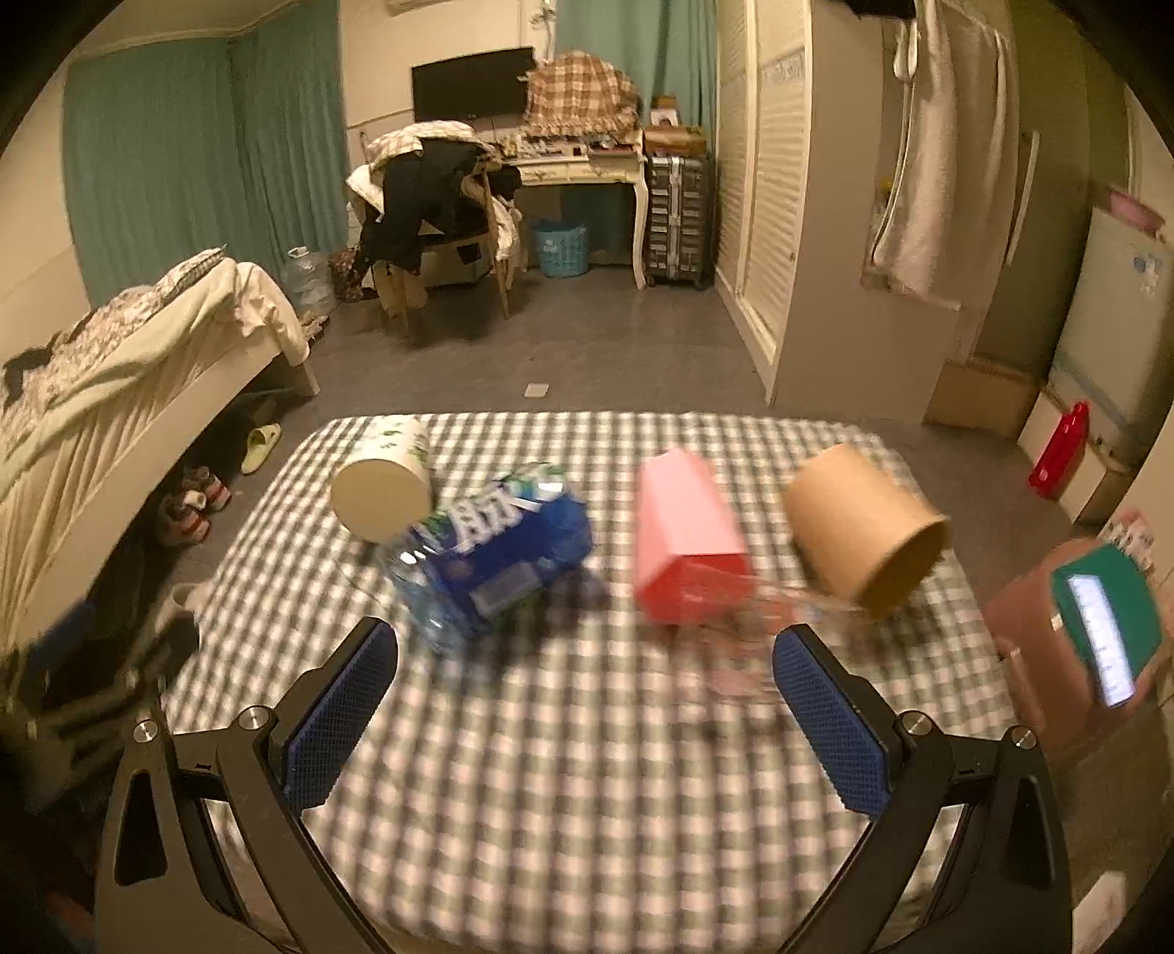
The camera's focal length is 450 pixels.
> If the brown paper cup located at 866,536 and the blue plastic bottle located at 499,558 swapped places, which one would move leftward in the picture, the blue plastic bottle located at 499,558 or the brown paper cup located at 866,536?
the brown paper cup
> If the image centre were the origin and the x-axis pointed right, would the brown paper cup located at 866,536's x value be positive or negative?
positive
